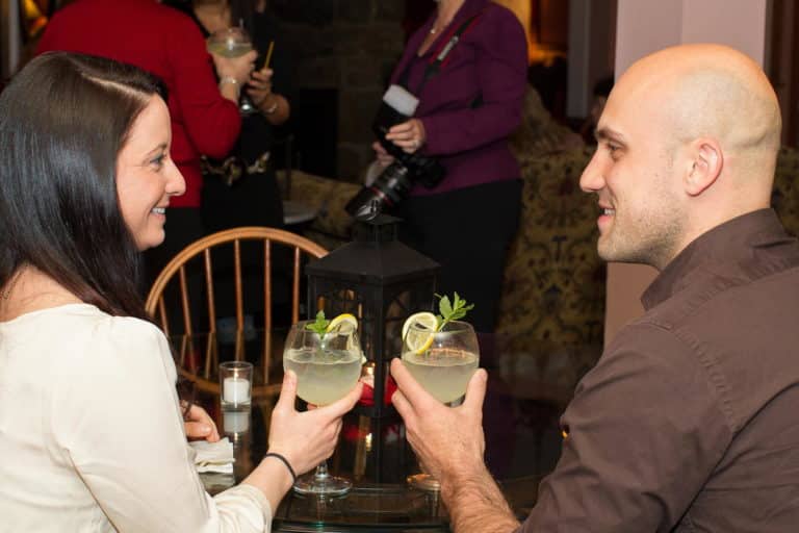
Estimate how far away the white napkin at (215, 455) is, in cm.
173.4
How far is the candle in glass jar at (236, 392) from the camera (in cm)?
199.6
